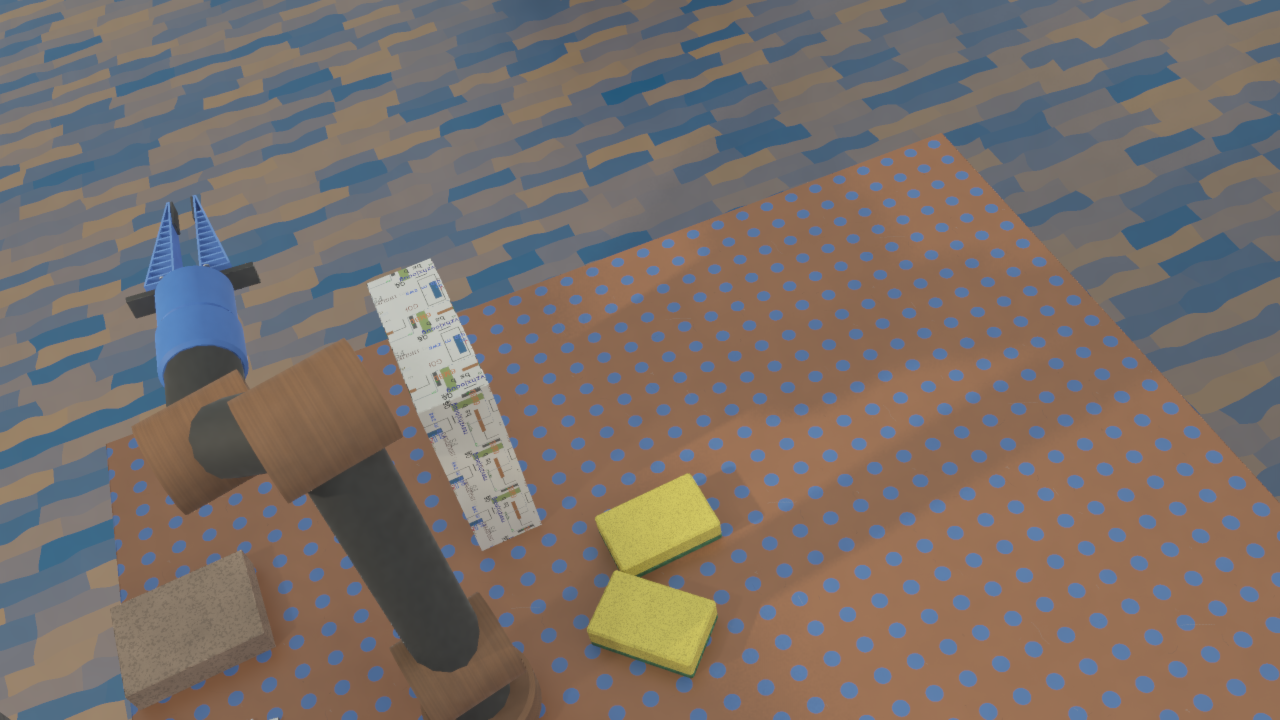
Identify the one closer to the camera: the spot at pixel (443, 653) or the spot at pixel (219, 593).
the spot at pixel (443, 653)

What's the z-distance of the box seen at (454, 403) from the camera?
35.8 inches

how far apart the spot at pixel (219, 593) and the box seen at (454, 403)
12.5 inches

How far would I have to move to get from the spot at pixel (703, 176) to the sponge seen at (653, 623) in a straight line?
63.4 inches

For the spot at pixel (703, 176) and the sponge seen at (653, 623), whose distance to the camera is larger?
the spot at pixel (703, 176)

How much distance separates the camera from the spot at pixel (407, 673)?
33.7 inches

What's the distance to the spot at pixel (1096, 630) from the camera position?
37.0 inches

